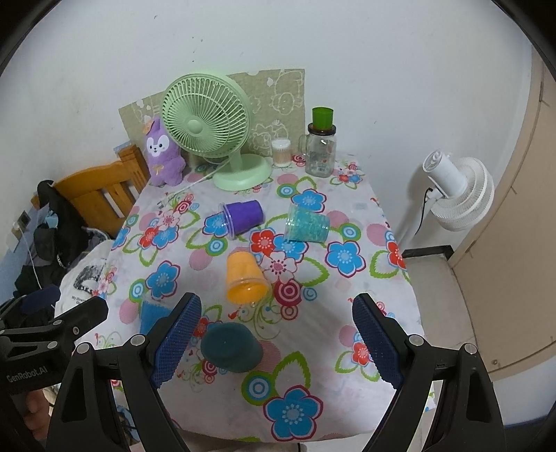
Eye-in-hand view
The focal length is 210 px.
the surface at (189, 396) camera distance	25 cm
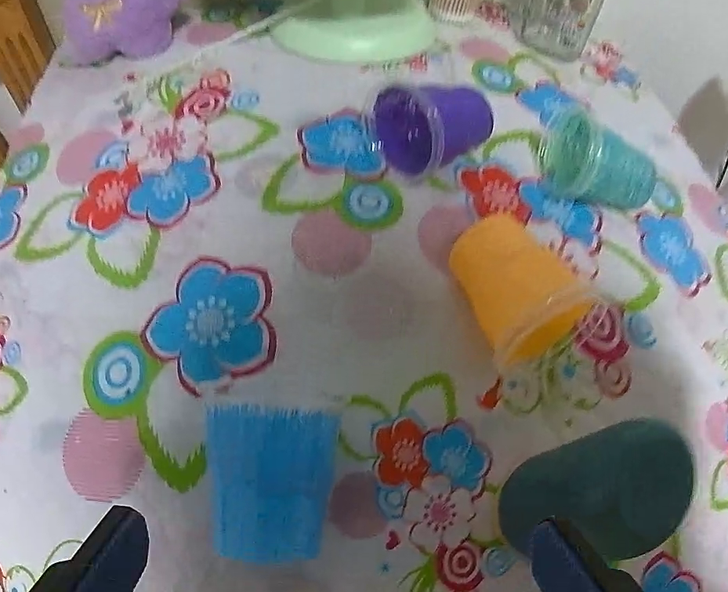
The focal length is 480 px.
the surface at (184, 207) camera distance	34 cm
